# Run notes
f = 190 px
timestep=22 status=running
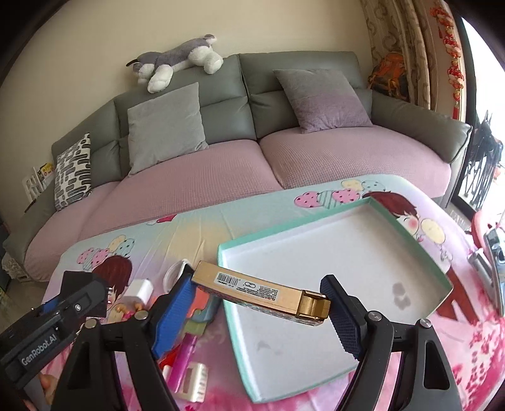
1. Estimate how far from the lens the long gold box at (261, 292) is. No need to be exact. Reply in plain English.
Around 101 mm.
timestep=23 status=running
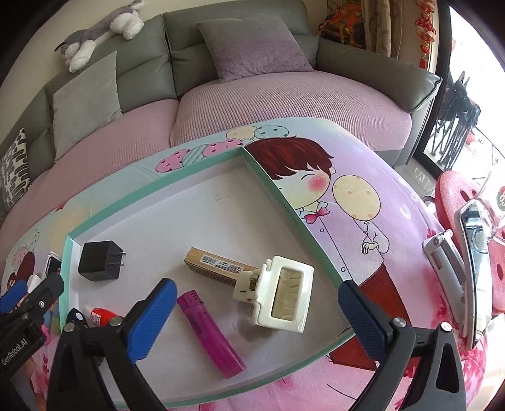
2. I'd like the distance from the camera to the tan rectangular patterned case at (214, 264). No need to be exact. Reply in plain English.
Close to 154 mm.
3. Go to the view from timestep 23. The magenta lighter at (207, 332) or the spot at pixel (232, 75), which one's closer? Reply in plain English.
The magenta lighter at (207, 332), by the look of it.
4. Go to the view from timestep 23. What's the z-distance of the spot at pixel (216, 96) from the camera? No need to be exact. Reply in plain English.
I'd say 466 mm.
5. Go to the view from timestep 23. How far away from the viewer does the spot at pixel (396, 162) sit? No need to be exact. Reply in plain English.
About 637 mm from the camera.
